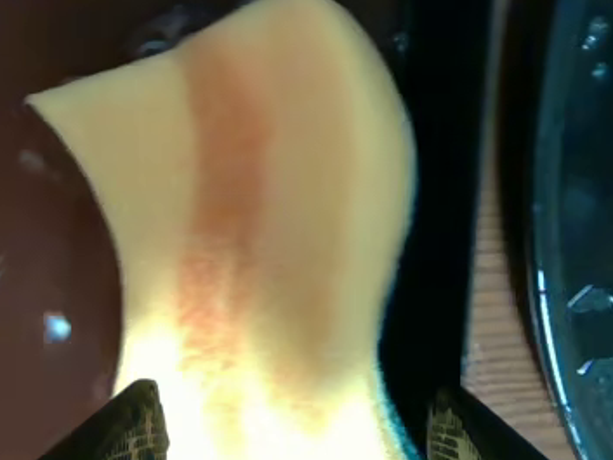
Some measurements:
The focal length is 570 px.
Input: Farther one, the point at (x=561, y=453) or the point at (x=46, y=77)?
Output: point at (x=561, y=453)
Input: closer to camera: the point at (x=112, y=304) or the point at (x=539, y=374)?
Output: point at (x=112, y=304)
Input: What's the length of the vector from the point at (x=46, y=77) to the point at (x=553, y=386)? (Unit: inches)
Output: 5.9
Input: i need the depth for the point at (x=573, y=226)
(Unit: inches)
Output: 6.3
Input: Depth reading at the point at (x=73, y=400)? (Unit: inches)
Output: 5.5
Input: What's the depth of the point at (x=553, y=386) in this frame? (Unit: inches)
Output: 6.1
